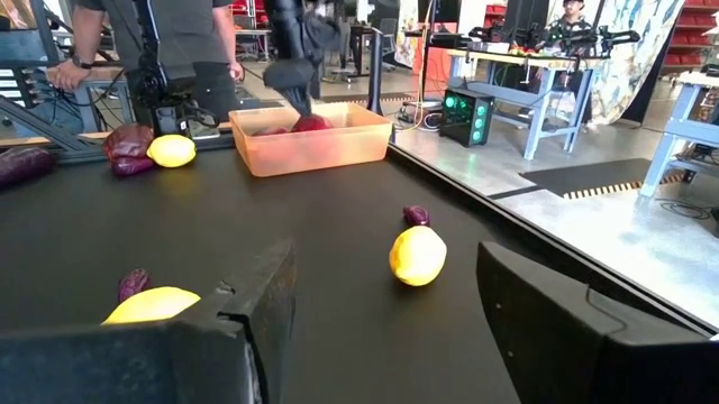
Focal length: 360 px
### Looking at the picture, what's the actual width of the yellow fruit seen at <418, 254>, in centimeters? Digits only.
5.7

